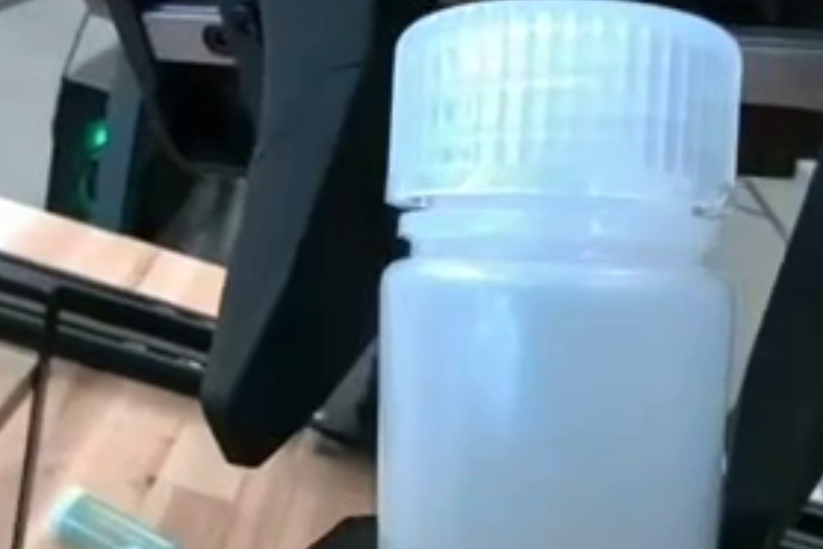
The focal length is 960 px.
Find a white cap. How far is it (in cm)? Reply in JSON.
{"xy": [567, 95], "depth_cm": 8.1}
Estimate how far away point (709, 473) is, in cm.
8.9
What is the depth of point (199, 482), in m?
0.549
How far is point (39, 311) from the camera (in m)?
0.612
